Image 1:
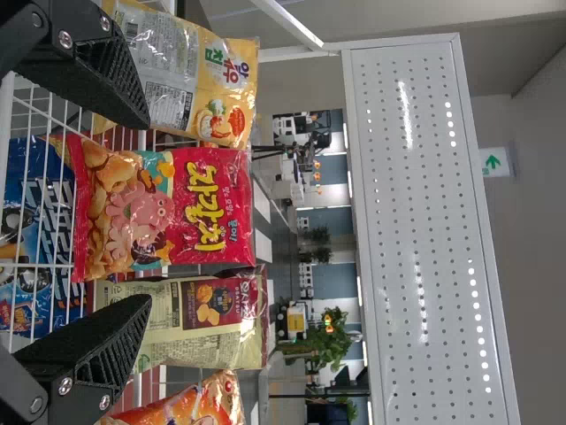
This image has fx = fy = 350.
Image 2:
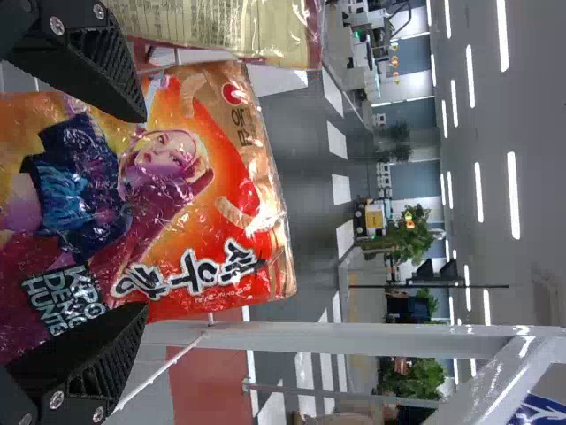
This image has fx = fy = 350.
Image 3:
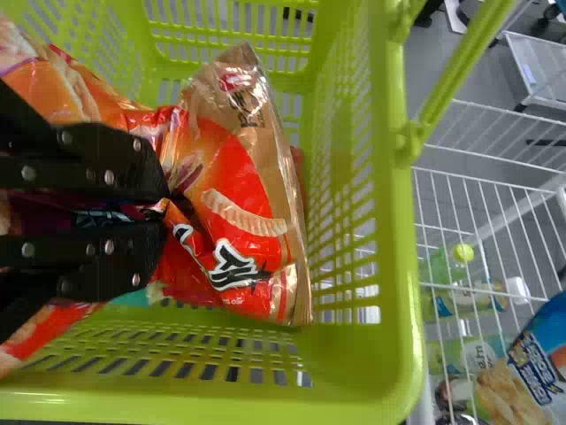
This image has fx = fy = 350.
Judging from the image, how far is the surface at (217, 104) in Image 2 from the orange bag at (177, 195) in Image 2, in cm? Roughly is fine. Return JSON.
{"answer_cm": 6}

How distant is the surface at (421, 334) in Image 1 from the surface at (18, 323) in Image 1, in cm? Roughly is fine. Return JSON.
{"answer_cm": 53}

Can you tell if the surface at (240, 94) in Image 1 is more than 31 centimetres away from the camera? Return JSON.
{"answer": true}

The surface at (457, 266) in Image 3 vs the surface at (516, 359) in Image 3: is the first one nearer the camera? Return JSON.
{"answer": false}

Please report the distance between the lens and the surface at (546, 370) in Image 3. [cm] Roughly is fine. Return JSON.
{"answer_cm": 29}

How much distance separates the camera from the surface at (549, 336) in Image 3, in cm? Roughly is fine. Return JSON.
{"answer_cm": 30}

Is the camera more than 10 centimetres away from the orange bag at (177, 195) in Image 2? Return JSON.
{"answer": true}

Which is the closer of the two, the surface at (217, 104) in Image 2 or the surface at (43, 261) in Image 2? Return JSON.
{"answer": "surface at (43, 261) in Image 2"}

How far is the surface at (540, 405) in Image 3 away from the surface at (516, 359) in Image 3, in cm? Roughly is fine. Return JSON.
{"answer_cm": 4}

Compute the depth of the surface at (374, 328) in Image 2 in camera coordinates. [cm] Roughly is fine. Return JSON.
{"answer_cm": 23}

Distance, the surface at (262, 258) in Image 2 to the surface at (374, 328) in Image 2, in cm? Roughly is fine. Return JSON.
{"answer_cm": 9}

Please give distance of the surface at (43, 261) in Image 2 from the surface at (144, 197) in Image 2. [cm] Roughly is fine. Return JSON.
{"answer_cm": 6}

